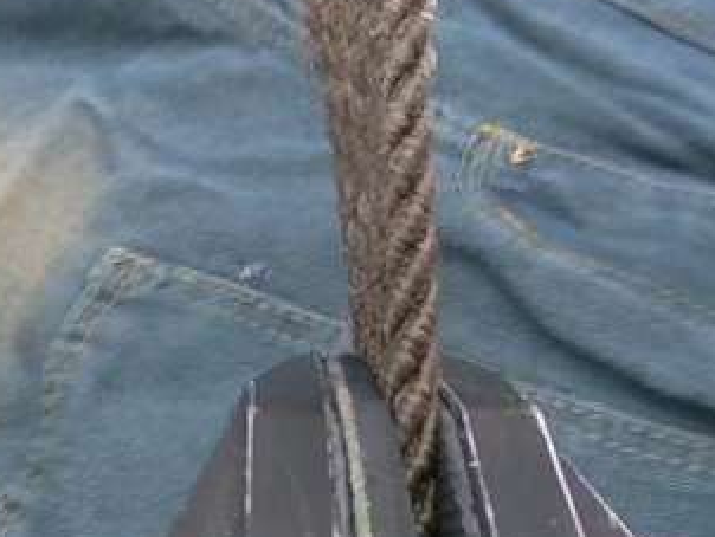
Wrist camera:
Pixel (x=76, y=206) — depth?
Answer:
0.326 m
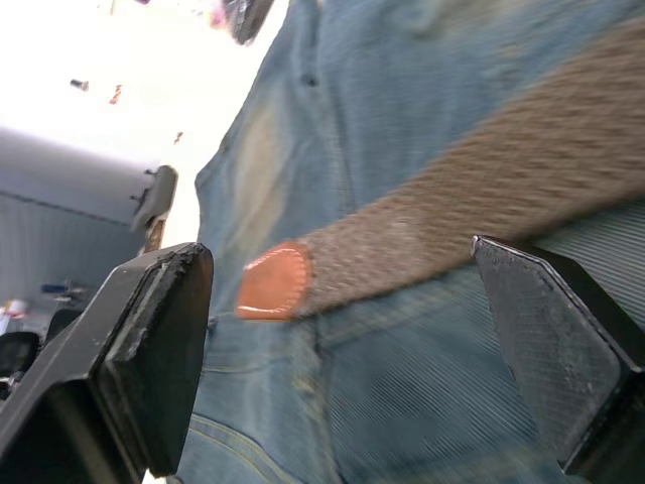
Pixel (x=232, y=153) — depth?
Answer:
0.437 m
